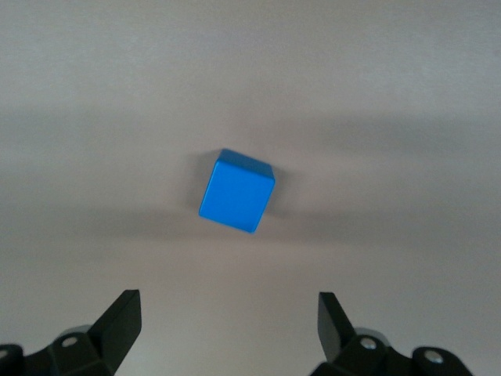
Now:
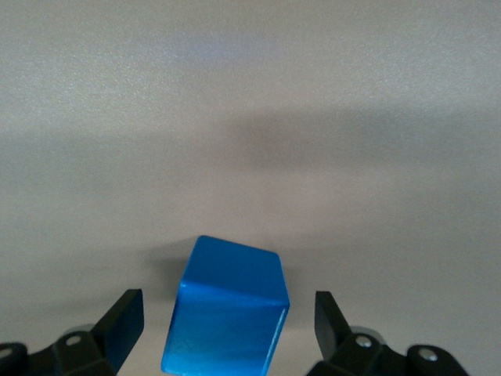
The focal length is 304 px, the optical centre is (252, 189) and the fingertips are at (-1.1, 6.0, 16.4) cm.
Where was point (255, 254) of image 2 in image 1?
[258, 162]
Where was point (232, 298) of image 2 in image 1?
[243, 172]
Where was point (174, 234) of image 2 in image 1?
[206, 145]
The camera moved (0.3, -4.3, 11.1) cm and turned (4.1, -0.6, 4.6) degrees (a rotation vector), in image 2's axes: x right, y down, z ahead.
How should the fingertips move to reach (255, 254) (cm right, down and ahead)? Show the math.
Same point in image 1: (258, 162)
Lens distortion: small
Without the rotation = (258, 162) rotated by (-4.1, 0.6, -4.6) degrees = (260, 183)
Shift in y = 183 - 254 = -71 px
Pixels from centre = 183 - 189 = -6 px
Depth = (focal length * move down - pixels from centre * move ahead) / shift = (304 * (-4.3) - (-6) * 11.1) / (-71) = (-1307.2 - (-66.6)) / (-71) = -1240.6 / (-71) = 17.5 cm
Right of the camera = (x - centre x) * depth / focal length = (255 - 252) * 17.5 / 304 = 0.2 cm
Down from the camera = (y - centre y) * depth / focal length = (254 - 189) * 17.5 / 304 = 3.7 cm
Offset = (right, down, depth) - fingertips = (0.2, 3.7, 17.5) - (-1.1, 6.0, 16.4) = (1.3, -2.3, 1.1) cm
Between the fingers? no
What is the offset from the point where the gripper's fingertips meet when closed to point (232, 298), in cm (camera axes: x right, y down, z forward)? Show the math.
Same point in image 1: (243, 172)
Lens distortion: small
Without the rotation = (243, 172) rotated by (-4.1, 0.6, -4.6) degrees = (246, 194)
Shift in y = 194 - 298 = -104 px
Pixels from centre = 194 - 189 = 5 px
Depth = (focal length * move down - pixels from centre * move ahead) / shift = (304 * (-4.3) - 5 * 11.1) / (-104) = (-1307.2 - 55.5) / (-104) = -1362.7 / (-104) = 13.1 cm
Right of the camera = (x - centre x) * depth / focal length = (232 - 252) * 13.1 / 304 = -0.9 cm
Down from the camera = (y - centre y) * depth / focal length = (298 - 189) * 13.1 / 304 = 4.7 cm
Offset = (right, down, depth) - fingertips = (-0.9, 4.7, 13.1) - (-1.1, 6.0, 16.4) = (0.2, -1.3, -3.3) cm
Between the fingers? maybe
